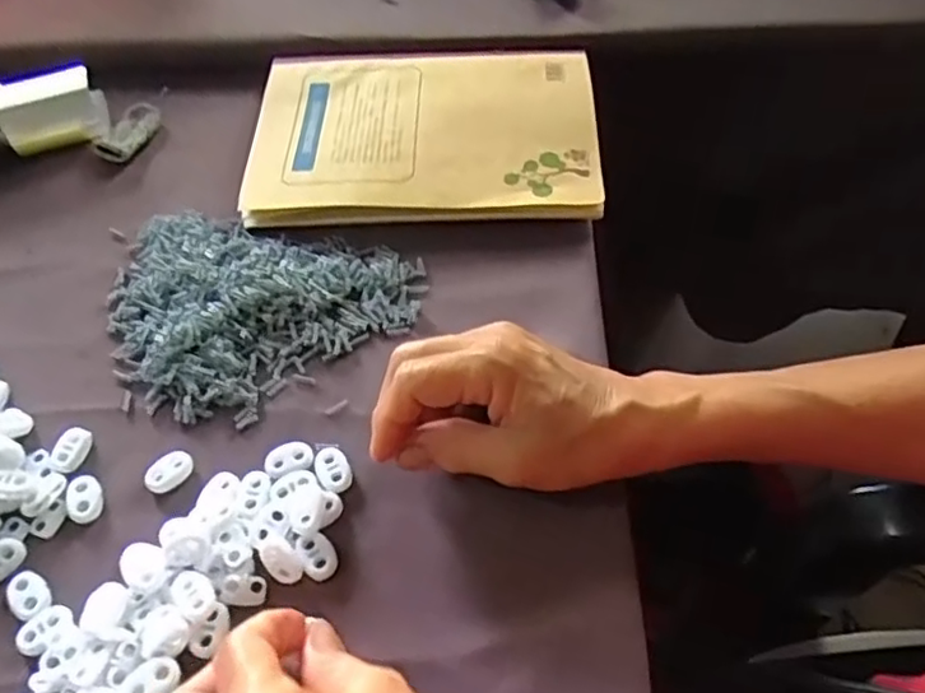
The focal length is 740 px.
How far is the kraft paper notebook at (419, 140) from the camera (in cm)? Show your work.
Opposite edges: (250, 144), (596, 132)
Real size ≈ 21.0 cm
Apparent size = √((596 - 250)² + (144 - 132)²) = 346 px
Distance = focal length × real size / apparent size = 740 × 21.0 / 346 = 44.9 cm
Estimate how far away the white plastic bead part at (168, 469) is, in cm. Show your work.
Opposite edges: (146, 488), (191, 456)
Real size ≈ 2.6 cm
Apparent size = √((191 - 146)² + (488 - 456)²) = 55 px
Distance = focal length × real size / apparent size = 740 × 2.6 / 55 = 35.0 cm
